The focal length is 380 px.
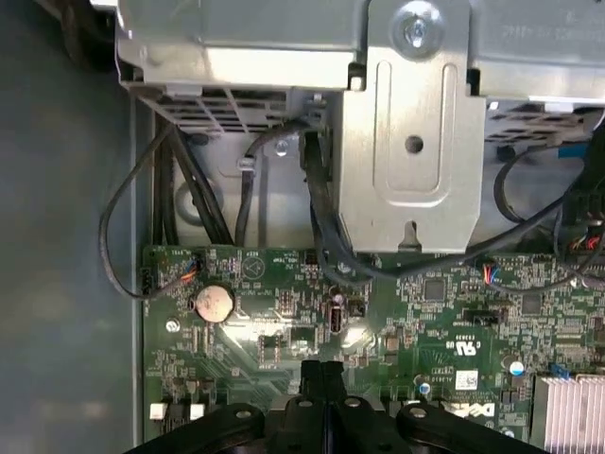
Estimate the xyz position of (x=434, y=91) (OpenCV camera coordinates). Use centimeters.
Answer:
(4.4, -4.6, 12.3)

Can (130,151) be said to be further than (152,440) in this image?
Yes

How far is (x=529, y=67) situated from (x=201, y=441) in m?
0.153

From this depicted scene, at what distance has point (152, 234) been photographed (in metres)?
0.214

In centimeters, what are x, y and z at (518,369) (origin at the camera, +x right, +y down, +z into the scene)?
(12.3, 7.8, 20.9)

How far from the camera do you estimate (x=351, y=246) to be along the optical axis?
126 millimetres

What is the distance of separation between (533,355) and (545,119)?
0.138 m

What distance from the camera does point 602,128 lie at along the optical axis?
15.9 centimetres

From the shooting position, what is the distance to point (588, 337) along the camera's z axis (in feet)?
0.715

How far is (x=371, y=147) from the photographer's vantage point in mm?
124

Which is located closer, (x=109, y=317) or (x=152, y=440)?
(x=152, y=440)

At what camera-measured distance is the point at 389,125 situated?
0.404ft

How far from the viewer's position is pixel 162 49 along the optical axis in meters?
0.119

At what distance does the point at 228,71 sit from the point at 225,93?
0.013 metres

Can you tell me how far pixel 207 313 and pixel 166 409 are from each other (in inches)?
2.13

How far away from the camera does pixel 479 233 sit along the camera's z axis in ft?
0.735

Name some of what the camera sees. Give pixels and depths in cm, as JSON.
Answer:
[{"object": "folded metal bracket", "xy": [412, 142], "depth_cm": 12.5}]

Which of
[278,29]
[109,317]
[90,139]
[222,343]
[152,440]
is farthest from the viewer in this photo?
[222,343]
